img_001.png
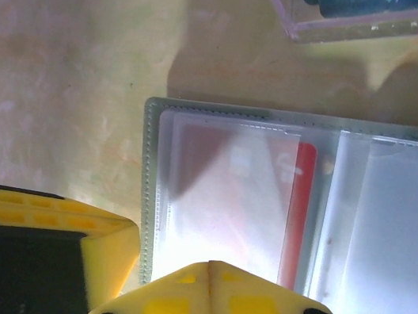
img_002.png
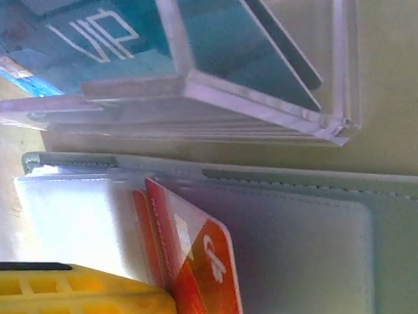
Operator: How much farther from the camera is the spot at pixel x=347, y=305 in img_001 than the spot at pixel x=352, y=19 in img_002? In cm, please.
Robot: 2.8 centimetres
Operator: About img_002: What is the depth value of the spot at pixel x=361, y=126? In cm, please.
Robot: 8.0 centimetres
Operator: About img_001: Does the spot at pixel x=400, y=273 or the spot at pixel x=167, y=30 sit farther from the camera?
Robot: the spot at pixel x=167, y=30
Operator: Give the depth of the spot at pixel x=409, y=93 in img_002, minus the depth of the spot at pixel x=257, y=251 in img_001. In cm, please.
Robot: -4.5 centimetres
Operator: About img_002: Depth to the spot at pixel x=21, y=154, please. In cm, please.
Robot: 18.8 centimetres
